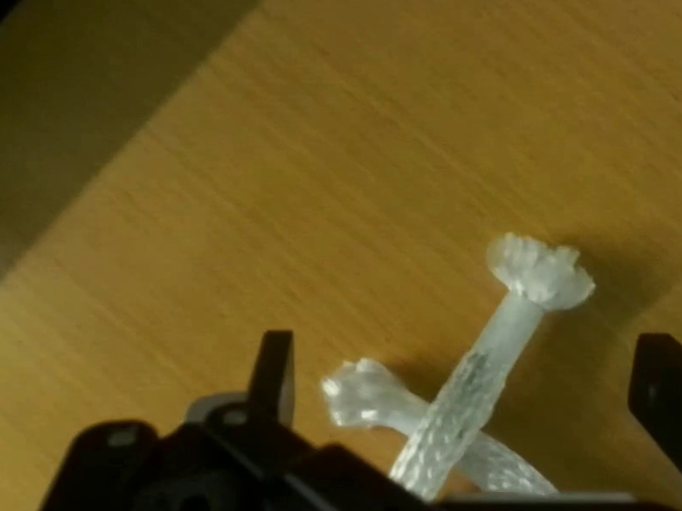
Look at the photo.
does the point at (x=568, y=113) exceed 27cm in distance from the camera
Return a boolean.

False

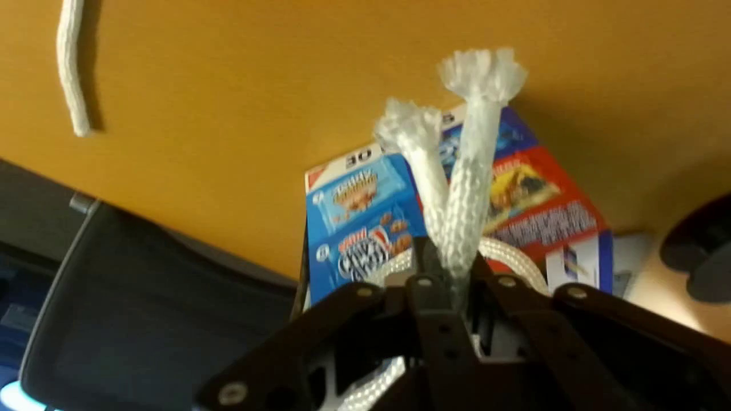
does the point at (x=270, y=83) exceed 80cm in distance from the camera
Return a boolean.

False

